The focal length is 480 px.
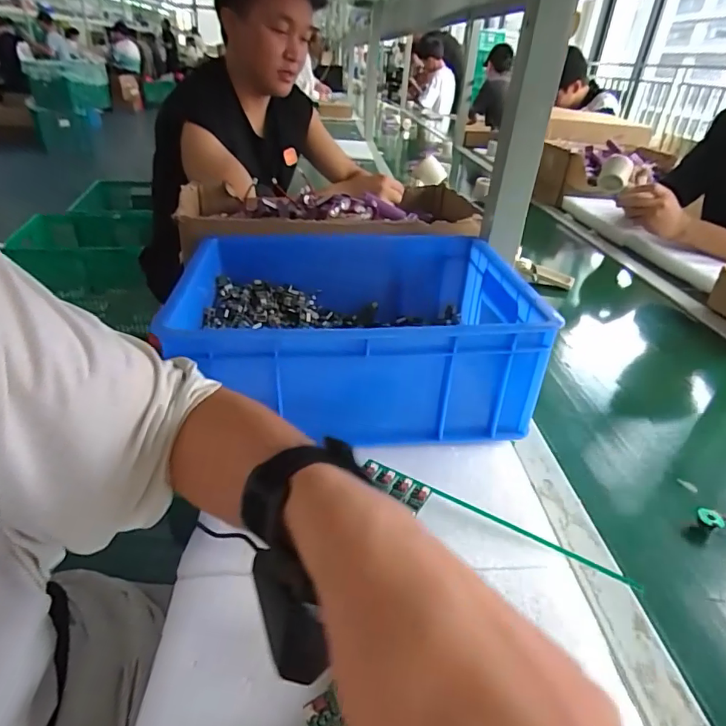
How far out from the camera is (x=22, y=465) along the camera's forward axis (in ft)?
0.75

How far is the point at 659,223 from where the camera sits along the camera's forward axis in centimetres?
106.0

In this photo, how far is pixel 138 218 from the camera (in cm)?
253.4

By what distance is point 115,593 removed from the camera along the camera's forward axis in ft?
1.45

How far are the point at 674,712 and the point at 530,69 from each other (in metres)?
0.67

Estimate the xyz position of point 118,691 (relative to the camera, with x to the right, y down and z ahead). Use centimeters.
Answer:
(-19.3, 26.0, 37.6)

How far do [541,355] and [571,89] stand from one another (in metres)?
1.98

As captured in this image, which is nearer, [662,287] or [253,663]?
[253,663]

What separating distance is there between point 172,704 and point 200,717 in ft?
0.07

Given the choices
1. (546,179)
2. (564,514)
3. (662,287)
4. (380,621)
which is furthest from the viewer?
(546,179)

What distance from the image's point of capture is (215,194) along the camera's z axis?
790mm

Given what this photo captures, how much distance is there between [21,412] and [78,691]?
26.4 cm

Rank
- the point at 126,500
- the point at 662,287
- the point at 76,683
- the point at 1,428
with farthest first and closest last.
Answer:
the point at 662,287
the point at 76,683
the point at 126,500
the point at 1,428

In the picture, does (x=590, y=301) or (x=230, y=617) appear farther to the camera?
(x=590, y=301)

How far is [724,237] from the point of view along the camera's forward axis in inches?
38.84

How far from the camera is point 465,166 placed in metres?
2.36

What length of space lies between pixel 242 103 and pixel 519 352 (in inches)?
40.72

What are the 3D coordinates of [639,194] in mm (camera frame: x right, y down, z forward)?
(587, -356, 1029)

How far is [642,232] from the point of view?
111.9 centimetres

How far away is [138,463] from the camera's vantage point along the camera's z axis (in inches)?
10.56

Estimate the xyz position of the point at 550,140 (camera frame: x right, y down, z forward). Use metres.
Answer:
(0.598, -0.707, 1.551)

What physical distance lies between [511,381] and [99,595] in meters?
0.42

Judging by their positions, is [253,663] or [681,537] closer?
[253,663]
